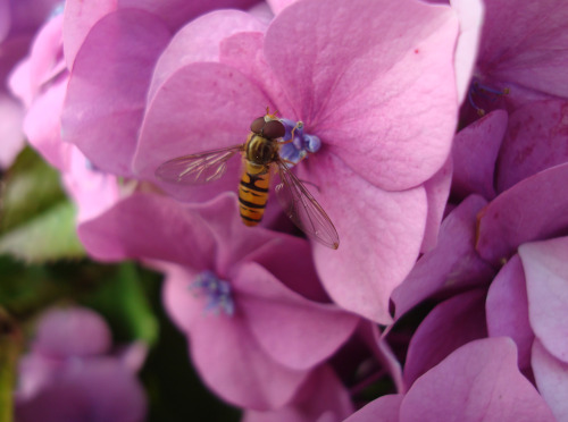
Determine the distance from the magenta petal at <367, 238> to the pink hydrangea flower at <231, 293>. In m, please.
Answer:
0.02 metres
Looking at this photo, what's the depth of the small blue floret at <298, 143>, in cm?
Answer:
9 centimetres
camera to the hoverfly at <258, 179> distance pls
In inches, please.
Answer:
3 inches
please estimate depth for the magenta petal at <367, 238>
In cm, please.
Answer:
9 centimetres
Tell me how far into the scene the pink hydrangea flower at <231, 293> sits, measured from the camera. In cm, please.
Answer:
10 centimetres
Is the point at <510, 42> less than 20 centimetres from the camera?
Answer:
yes
